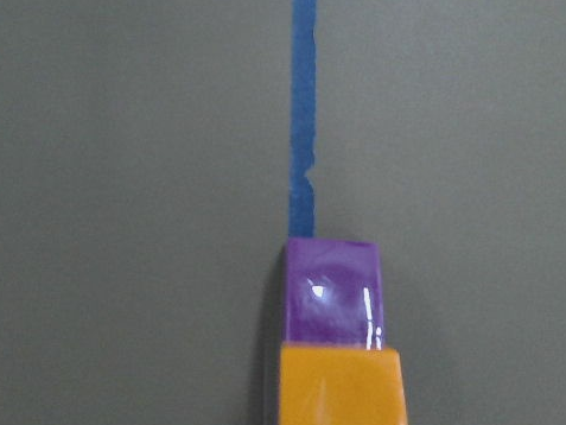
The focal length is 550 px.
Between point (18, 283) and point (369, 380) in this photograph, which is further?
point (18, 283)

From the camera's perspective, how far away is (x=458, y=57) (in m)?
0.218

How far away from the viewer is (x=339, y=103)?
0.213 metres

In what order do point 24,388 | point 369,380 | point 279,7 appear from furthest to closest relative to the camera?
point 279,7 > point 24,388 > point 369,380

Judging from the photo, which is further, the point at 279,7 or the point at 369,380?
the point at 279,7

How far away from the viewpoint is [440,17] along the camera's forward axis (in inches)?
8.63

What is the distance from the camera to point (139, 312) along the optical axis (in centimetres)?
20.1

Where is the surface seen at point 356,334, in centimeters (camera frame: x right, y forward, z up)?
(2.4, 17.9, -3.9)

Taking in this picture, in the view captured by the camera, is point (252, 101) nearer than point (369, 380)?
No

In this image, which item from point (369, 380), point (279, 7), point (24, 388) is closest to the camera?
point (369, 380)

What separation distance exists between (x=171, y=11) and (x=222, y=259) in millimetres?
100

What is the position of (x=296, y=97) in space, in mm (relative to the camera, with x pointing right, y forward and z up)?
(5, 213, 45)

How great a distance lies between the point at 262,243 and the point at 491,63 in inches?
4.60

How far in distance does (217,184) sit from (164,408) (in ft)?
0.271

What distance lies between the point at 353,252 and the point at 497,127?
0.264 feet

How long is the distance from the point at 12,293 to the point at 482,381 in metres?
0.174

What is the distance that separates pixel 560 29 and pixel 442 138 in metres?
0.070

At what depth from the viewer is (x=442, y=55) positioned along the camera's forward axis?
21.7cm

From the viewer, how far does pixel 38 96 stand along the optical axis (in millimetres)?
209

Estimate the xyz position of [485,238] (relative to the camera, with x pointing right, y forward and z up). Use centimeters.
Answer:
(7.7, 20.9, -1.0)

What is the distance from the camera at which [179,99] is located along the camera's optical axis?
21.1 cm

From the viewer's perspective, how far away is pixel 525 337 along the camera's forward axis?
0.205 m

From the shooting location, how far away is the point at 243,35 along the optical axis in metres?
0.215
